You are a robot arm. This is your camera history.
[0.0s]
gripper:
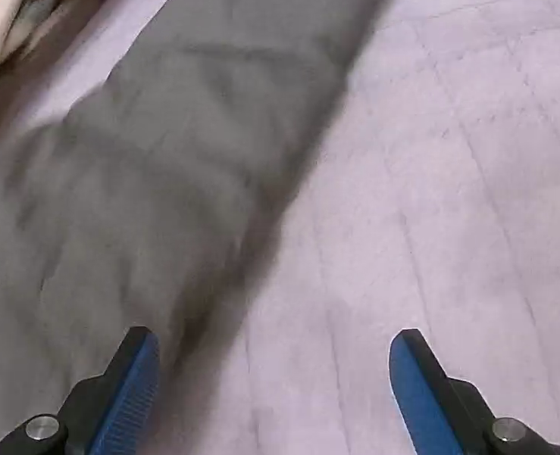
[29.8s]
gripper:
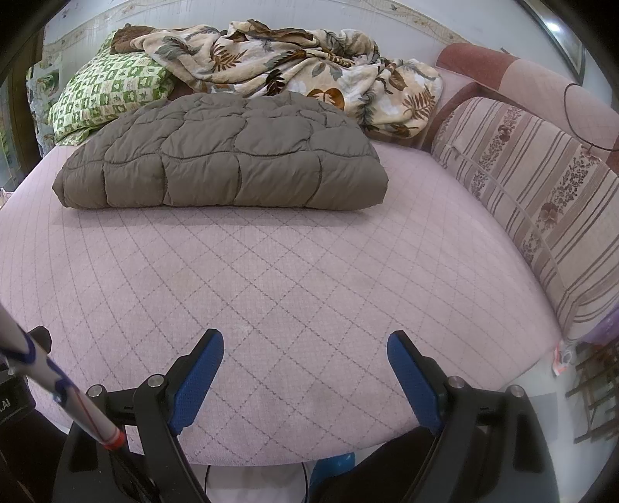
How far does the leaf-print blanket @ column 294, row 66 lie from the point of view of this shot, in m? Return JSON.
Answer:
{"answer_m": 0.495}
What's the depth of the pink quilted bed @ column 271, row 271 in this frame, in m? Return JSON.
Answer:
{"answer_m": 0.256}
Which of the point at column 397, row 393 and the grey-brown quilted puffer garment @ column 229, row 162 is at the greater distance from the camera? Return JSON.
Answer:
{"answer": "grey-brown quilted puffer garment @ column 229, row 162"}
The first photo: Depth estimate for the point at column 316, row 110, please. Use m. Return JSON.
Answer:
{"answer_m": 0.194}
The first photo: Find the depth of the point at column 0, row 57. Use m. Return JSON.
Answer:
{"answer_m": 0.344}
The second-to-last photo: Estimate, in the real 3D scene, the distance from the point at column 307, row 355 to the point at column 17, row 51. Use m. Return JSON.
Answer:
{"answer_m": 0.386}
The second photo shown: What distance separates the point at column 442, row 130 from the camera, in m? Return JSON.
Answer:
{"answer_m": 0.621}
